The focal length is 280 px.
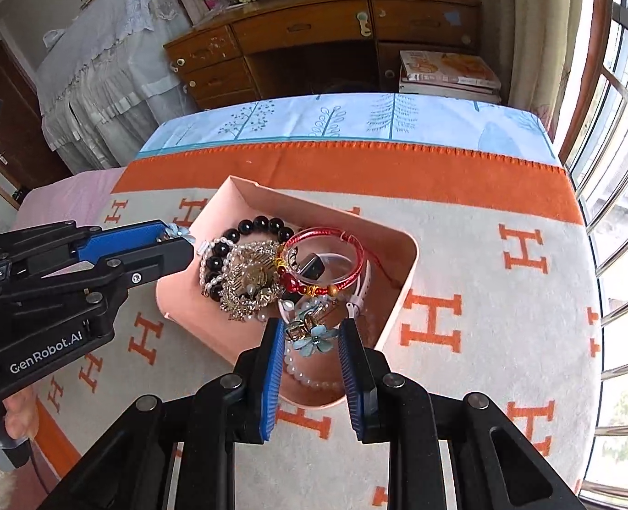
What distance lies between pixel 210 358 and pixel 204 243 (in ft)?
0.331

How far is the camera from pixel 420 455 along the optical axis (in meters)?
0.047

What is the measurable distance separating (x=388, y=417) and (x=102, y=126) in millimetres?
1751

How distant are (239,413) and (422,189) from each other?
9.48 inches

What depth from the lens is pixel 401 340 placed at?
0.621 feet

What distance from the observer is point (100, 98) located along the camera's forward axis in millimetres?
971

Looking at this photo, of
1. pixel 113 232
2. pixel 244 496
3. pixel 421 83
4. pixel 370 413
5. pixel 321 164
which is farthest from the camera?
pixel 421 83

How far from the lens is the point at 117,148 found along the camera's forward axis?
1.250m

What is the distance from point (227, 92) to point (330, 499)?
1289mm

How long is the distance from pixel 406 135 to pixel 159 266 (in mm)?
282

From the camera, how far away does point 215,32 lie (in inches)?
29.80

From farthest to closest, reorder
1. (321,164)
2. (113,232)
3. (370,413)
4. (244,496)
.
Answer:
(321,164), (244,496), (113,232), (370,413)

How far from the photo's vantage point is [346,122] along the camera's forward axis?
32.2cm

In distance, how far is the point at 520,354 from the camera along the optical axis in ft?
0.519

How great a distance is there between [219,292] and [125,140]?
5.101 feet

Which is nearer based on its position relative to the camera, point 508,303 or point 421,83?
point 508,303

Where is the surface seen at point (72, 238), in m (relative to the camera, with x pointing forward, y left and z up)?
(0.114, 0.135, 0.010)

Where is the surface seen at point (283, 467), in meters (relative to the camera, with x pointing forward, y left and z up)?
(0.160, 0.022, -0.153)

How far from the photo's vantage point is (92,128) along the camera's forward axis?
1145 millimetres

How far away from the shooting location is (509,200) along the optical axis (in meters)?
0.219

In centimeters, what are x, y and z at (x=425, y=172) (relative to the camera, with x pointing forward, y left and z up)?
(25.6, -11.0, 8.2)

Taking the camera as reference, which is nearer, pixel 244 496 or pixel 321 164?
pixel 244 496
